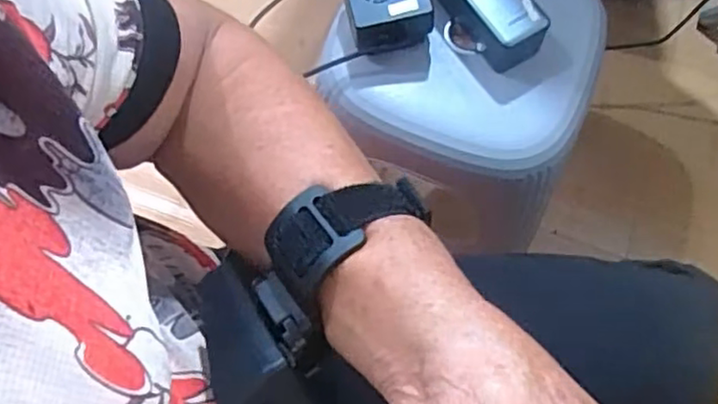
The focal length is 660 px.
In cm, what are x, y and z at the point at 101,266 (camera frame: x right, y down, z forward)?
(-8.1, 2.0, 21.4)

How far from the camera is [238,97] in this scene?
28.0 centimetres

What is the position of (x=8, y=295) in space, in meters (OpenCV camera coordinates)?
(-0.090, 0.023, 0.175)

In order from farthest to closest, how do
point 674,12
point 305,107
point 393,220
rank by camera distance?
point 674,12
point 305,107
point 393,220

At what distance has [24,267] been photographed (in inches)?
7.24

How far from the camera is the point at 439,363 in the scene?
0.660 ft

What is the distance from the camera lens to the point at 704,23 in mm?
972

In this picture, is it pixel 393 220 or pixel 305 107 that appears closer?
pixel 393 220

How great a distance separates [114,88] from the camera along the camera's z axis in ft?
0.780

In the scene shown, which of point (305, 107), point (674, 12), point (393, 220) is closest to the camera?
point (393, 220)

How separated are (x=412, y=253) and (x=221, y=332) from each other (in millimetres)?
89

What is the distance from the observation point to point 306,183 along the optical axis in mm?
256

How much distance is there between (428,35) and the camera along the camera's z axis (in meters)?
0.615

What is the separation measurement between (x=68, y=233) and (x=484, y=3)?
0.473 m

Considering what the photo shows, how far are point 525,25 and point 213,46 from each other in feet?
1.212

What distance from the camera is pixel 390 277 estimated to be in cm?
22.1

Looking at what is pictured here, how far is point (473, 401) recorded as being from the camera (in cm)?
19.0

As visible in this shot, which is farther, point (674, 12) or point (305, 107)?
point (674, 12)

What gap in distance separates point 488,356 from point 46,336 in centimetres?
12.3

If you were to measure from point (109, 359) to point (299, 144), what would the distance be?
0.354ft

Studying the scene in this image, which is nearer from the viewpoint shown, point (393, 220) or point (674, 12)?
point (393, 220)

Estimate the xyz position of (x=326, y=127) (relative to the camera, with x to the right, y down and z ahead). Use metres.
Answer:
(-0.013, -0.032, 0.274)

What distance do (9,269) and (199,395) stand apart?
121 millimetres
